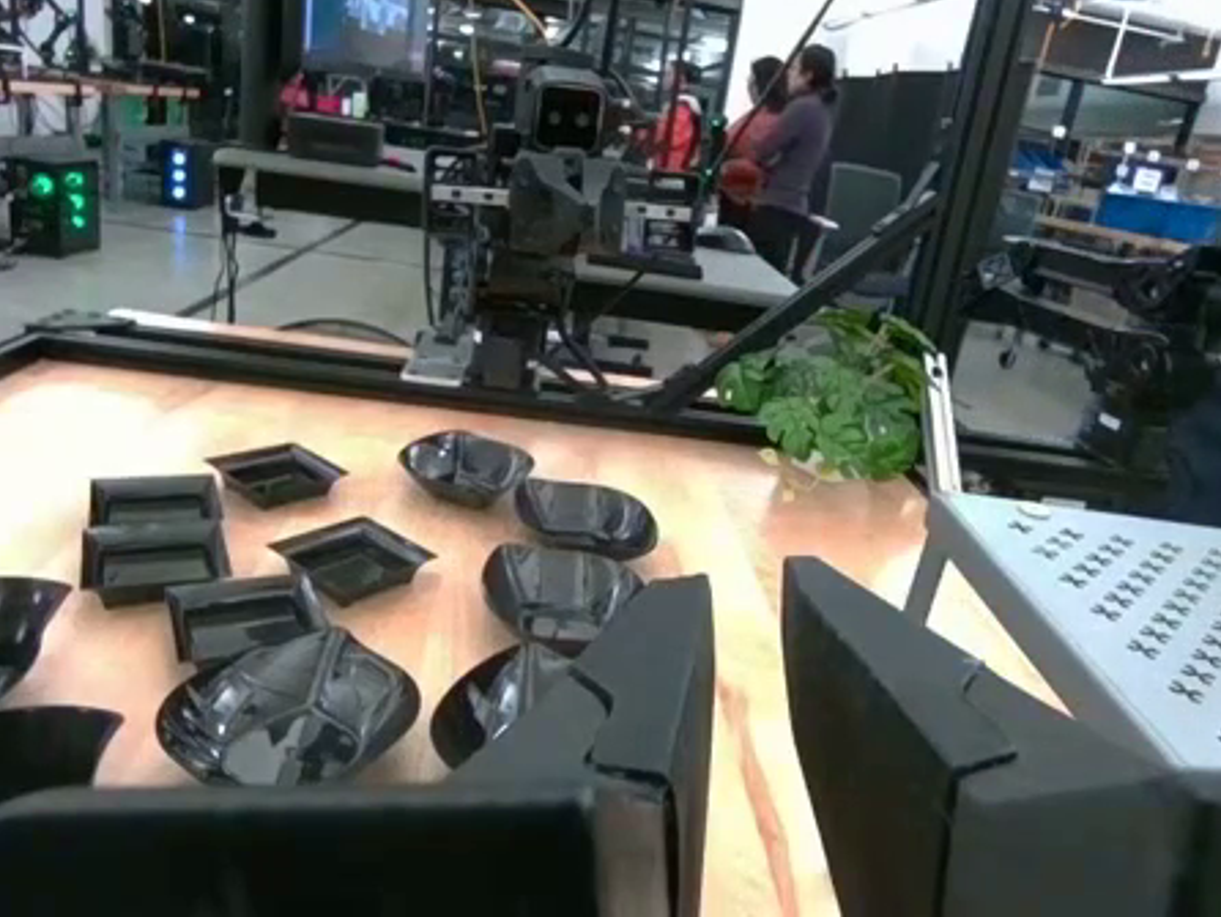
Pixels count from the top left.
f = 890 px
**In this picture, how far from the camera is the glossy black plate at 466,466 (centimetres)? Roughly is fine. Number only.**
59

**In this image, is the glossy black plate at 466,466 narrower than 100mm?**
yep

